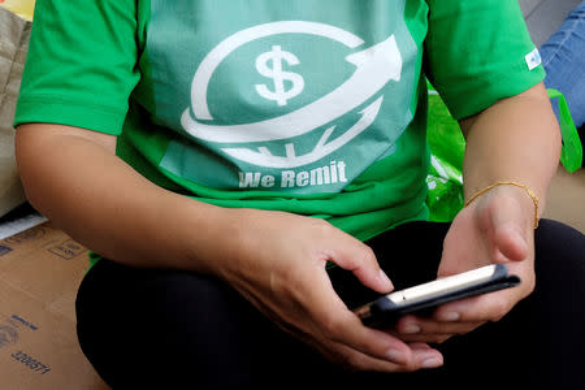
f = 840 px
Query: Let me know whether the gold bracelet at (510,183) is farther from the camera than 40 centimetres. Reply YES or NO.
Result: YES
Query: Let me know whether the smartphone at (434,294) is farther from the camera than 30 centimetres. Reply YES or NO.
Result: YES
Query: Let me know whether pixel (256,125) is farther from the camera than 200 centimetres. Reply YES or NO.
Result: NO
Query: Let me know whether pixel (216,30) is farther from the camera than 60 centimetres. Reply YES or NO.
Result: YES
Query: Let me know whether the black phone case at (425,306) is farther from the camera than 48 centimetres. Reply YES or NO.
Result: YES
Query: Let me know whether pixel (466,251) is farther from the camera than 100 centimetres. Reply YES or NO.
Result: NO
